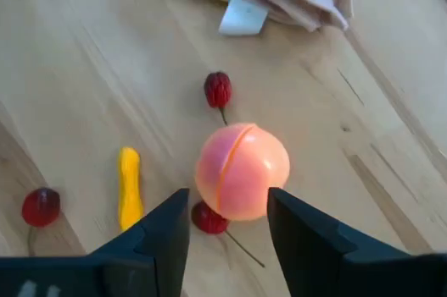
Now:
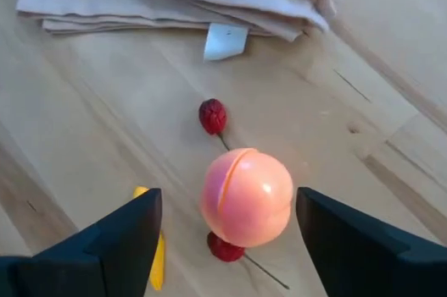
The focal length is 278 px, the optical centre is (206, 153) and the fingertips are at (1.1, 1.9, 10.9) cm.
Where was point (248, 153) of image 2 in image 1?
[252, 129]
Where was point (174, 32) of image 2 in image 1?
out of view
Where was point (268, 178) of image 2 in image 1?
[269, 155]
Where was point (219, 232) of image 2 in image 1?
[212, 203]
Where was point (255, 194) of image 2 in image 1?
[257, 169]
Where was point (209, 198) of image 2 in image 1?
[210, 168]
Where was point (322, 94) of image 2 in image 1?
[324, 90]
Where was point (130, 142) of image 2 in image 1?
[124, 102]
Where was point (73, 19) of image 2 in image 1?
out of view
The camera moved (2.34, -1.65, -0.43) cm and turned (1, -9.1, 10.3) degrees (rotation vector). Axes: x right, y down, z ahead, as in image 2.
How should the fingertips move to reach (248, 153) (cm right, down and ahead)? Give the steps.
Same point in image 1: (252, 129)
Lens distortion: small
With the camera's turn undone = (252, 129) rotated by (-1, 9.1, -10.3) degrees = (294, 121)
Parallax in x = 294 - 248 = 46 px
Pixels from centre = 294 - 206 = 88 px
Depth = (focal length × move right - pixels from centre × move ahead) / parallax = (278 × 2.34 - 88 × (-0.43)) / 46 = (650.52 - (-37.84)) / 46 = 688.36 / 46 = 15.0 cm
Right of the camera = (x - centre x) × depth / focal length = (248 - 206) × 15.0 / 278 = 2.3 cm
Down from the camera = (y - centre y) × depth / focal length = (153 - 153) × 15.0 / 278 = 0.0 cm
Offset = (right, down, depth) - fingertips = (2.3, 0.0, 15.0) - (1.1, 1.9, 10.9) = (1.2, -1.9, 4.1) cm
Would closing now pinch that exact spot? no
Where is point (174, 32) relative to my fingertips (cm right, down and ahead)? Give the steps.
Same point in image 1: out of view, so can't triangulate
Depth ≈ 19.1 cm
Right of the camera = (x - centre x) × depth / focal length = (174 - 206) × 19.1 / 278 = -2.2 cm
Down from the camera = (y - centre y) × depth / focal length = (32 - 153) × 19.1 / 278 = -8.3 cm
Offset = (right, down, depth) - fingertips = (-2.2, -8.3, 19.1) - (1.1, 1.9, 10.9) = (-3.3, -10.2, 8.2) cm
Would closing now pinch that exact spot? no
